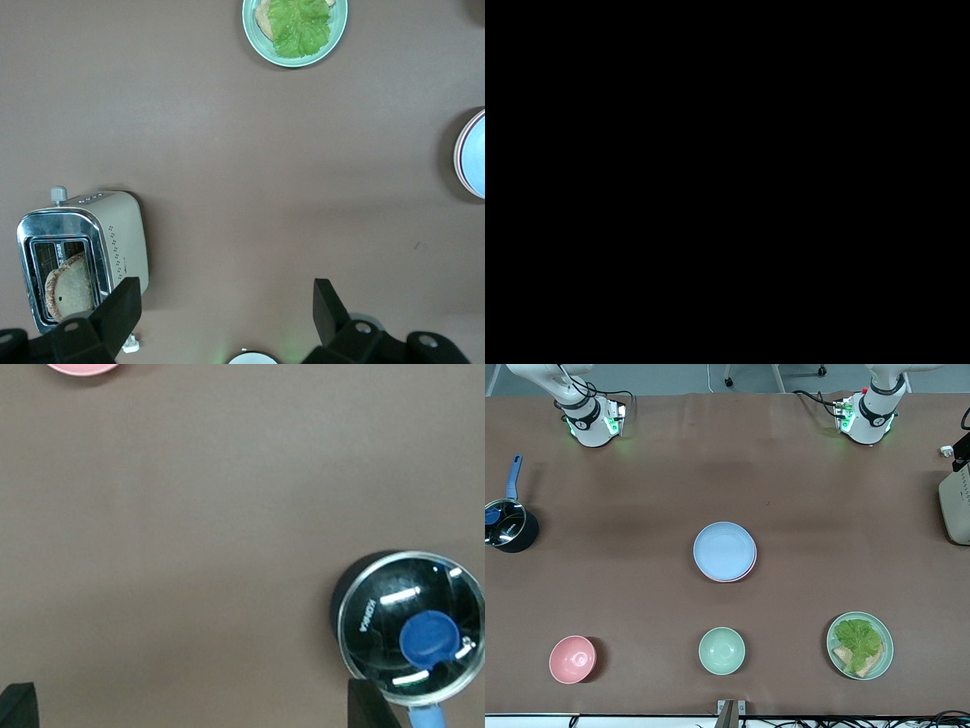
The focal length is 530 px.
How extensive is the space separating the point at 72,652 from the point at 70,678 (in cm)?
3.3

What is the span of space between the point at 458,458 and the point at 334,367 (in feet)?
0.636

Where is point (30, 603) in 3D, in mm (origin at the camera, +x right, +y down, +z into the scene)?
(-270, 72, 672)

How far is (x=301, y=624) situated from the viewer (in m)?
0.681

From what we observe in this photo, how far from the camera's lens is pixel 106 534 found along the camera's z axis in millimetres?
666

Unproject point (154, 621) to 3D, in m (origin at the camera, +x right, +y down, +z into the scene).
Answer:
(-0.112, 0.094, 0.677)

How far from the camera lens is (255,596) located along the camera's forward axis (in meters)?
0.677

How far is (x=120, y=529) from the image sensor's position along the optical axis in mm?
666

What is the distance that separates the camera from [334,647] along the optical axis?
0.684 m

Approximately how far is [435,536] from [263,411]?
26.8 cm

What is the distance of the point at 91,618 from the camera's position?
67.5 cm

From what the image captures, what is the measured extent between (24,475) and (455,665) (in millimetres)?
562

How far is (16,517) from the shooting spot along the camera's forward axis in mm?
662

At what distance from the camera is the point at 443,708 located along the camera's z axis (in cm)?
69.2

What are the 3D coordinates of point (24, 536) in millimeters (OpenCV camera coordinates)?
(-279, -12, 665)

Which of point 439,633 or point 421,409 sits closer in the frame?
point 439,633

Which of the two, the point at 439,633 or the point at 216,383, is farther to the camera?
the point at 216,383

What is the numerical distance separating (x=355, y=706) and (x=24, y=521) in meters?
0.608

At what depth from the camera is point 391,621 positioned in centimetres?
59.2

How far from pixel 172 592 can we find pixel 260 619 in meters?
0.117

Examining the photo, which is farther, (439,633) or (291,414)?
(291,414)
